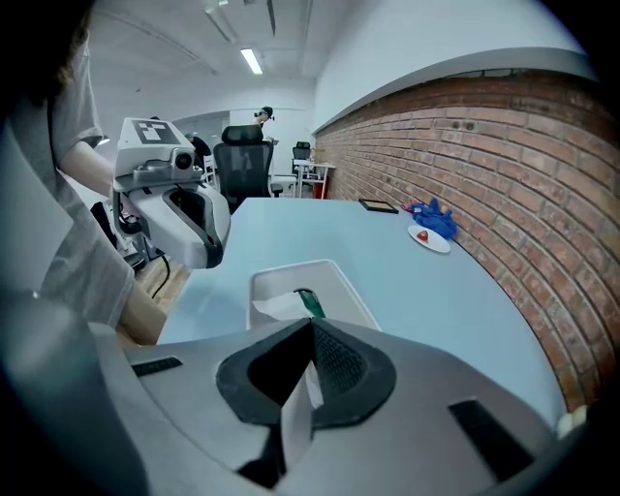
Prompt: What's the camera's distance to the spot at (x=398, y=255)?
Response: 33.2 cm

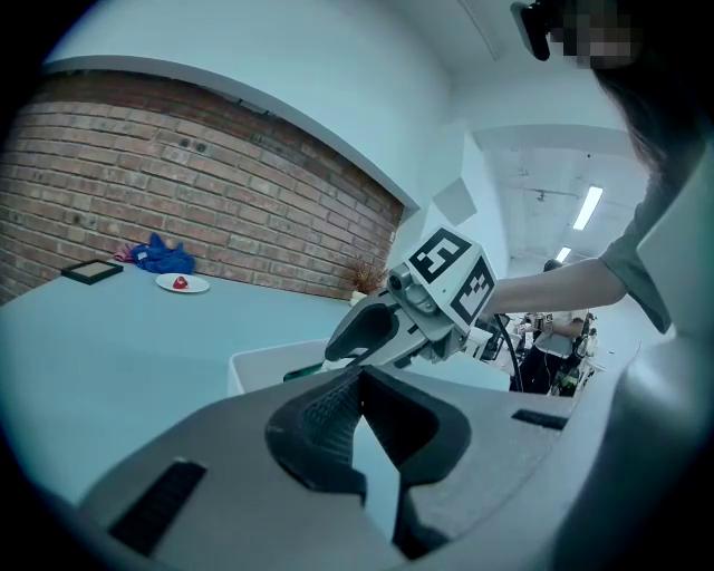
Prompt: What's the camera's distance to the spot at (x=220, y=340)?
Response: 22.9 cm

